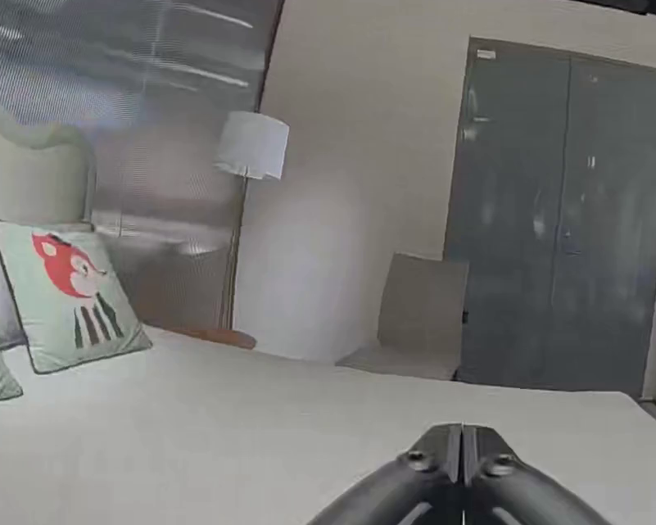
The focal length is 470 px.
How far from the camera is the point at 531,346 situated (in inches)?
107.41

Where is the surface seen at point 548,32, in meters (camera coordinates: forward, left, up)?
(2.620, -1.407, 1.571)

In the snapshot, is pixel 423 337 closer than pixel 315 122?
Yes

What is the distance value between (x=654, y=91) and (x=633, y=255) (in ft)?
3.847

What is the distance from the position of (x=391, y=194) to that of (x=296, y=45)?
1.277 meters

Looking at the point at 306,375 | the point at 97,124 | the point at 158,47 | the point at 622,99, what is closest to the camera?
the point at 306,375

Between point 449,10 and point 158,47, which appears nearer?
point 158,47

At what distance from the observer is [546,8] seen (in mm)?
2613

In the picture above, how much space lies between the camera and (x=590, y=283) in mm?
2617

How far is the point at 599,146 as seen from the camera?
8.415 ft

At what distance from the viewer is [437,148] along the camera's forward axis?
9.312 feet

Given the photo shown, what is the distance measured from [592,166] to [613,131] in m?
0.294

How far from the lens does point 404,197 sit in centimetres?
289.4

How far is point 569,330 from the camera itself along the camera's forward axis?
8.739 feet

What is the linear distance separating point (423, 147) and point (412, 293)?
119.8cm

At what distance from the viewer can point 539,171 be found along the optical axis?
8.790 ft

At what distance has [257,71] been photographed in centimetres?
303.4

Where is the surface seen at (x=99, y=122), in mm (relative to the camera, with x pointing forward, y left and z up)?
(1777, 979, 537)

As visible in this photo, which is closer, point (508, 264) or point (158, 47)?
point (158, 47)

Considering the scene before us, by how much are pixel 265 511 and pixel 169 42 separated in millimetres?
2154

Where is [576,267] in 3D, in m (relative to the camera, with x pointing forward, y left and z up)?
(2.637, -1.555, -0.048)

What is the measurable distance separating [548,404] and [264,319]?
2.210 meters

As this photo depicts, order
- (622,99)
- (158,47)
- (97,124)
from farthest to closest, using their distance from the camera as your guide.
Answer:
(622,99) → (158,47) → (97,124)
